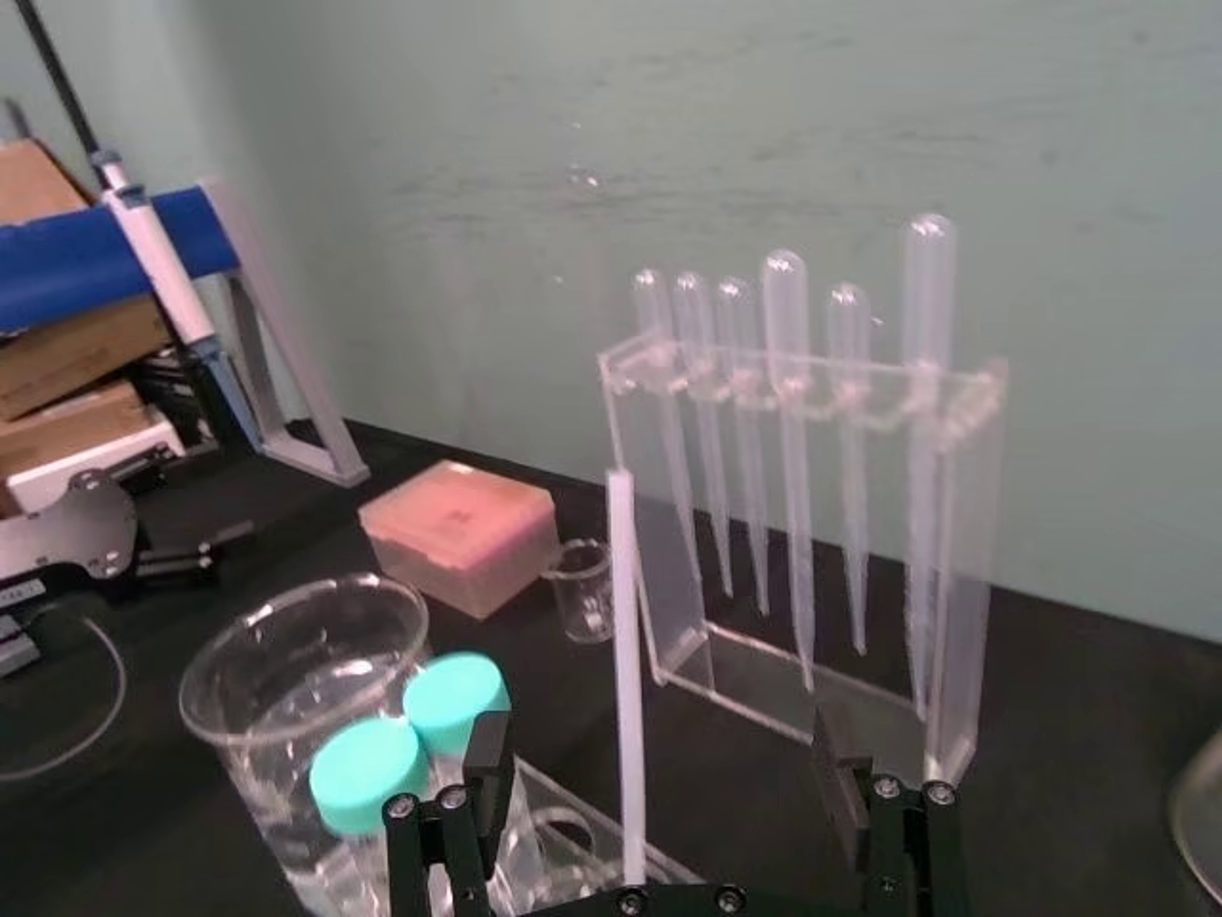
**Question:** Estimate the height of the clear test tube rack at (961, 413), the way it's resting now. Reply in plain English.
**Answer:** It stands 188 millimeters high.

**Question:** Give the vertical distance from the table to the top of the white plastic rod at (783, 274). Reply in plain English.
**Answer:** Its top is 228 millimeters up.

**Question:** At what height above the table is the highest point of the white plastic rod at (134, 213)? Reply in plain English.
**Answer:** Its top is 273 millimeters up.

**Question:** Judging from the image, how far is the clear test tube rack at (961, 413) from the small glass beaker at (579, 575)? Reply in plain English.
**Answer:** That's roughly 242 millimeters.

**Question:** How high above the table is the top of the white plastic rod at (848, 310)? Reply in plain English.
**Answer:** It reaches 217 millimeters.

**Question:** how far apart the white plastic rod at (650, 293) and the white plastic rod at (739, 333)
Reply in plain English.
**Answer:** Roughly 46 millimeters.

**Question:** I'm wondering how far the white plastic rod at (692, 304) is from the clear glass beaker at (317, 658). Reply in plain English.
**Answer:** Estimated: 226 millimeters.

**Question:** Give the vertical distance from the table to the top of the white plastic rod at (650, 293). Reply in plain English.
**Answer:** Its top is 217 millimeters up.

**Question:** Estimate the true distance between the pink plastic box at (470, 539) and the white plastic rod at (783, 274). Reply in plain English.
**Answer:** About 290 millimeters, straight-line.

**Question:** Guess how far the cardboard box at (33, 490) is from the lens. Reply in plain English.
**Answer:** 1472 millimeters, roughly.

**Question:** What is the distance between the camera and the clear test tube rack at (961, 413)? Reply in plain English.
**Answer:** It's 246 millimeters away.

